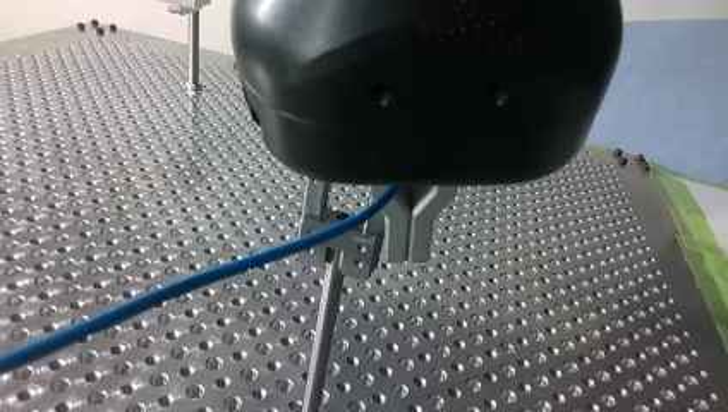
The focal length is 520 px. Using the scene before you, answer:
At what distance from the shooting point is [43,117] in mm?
493

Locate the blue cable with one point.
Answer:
(172, 290)

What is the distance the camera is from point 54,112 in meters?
0.506

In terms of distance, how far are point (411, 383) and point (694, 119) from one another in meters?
0.760

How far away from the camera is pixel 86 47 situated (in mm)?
683

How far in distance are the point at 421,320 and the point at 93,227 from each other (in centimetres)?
23.5

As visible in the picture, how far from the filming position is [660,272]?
1.479 ft

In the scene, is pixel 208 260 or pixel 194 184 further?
pixel 194 184

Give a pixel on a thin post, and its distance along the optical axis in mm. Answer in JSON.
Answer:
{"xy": [321, 335], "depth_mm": 222}

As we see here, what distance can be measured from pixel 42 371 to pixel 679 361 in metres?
0.382

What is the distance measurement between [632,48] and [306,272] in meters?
0.874

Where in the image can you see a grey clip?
(344, 241)

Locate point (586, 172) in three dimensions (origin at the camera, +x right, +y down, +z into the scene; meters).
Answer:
(0.257, -0.059, 0.620)

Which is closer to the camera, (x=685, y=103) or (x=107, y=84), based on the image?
(x=107, y=84)

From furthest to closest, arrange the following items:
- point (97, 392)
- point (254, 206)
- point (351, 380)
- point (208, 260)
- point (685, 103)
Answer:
point (685, 103) → point (254, 206) → point (208, 260) → point (351, 380) → point (97, 392)

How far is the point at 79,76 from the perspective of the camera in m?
0.595

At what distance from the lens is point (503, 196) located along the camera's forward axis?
524 millimetres

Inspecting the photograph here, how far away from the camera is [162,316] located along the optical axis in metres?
0.304

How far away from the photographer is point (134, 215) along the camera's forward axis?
384 millimetres

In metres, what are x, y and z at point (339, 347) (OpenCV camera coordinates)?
(-0.018, 0.075, 0.312)
